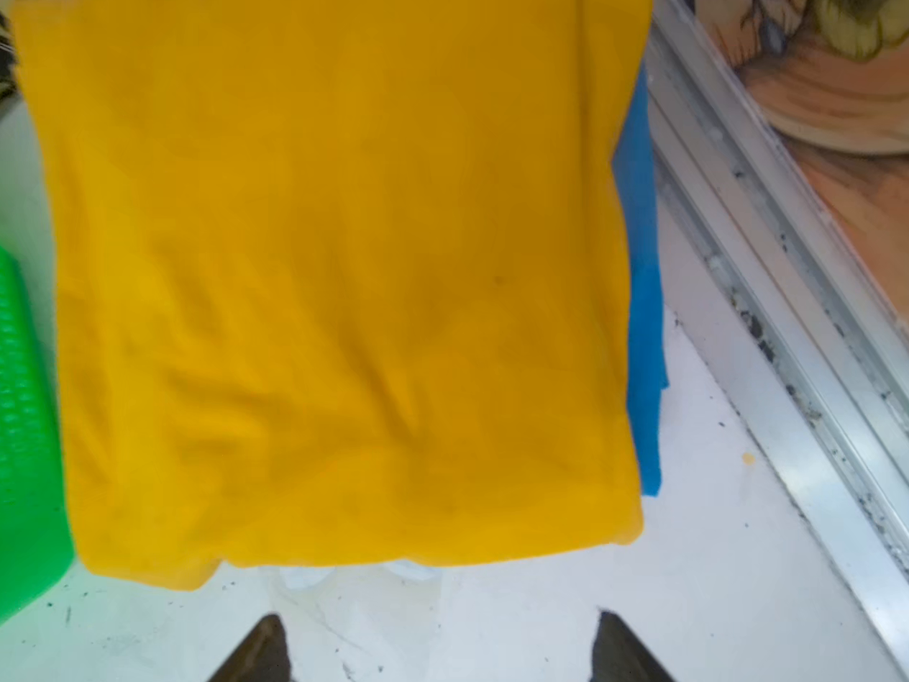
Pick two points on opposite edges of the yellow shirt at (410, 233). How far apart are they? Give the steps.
True span ~ 20.9 cm
Edge pixels: (57, 264), (622, 215)
Span in pixels = sqrt((622 - 57)**2 + (264 - 215)**2) = 567 px
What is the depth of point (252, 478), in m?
0.156
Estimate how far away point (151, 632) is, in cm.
26.1
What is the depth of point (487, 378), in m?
0.143
